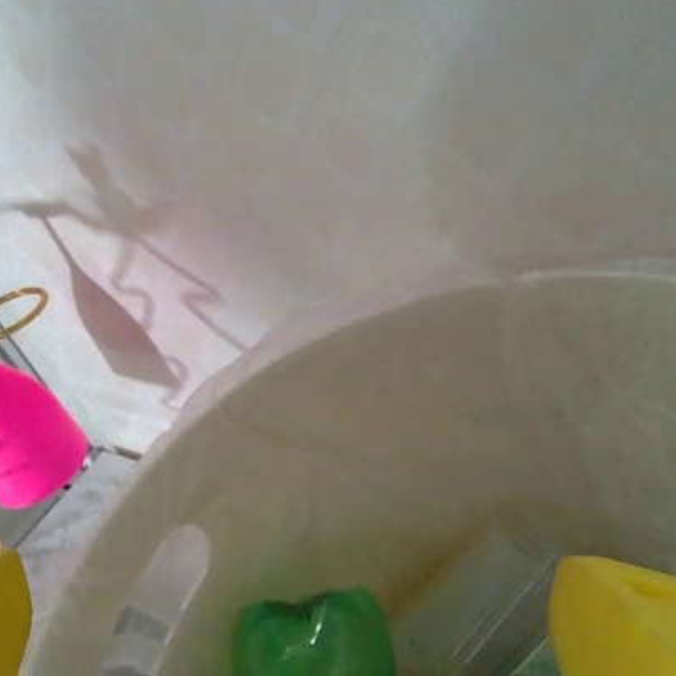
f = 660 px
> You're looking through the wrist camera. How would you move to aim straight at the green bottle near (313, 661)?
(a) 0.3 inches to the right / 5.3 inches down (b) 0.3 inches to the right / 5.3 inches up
a
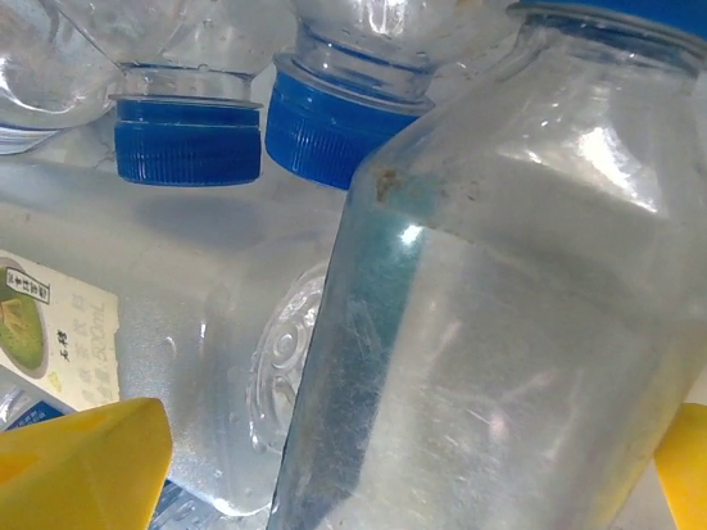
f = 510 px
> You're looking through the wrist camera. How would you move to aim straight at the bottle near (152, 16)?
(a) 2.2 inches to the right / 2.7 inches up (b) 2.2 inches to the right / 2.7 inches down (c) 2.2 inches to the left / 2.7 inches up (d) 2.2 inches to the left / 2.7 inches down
c
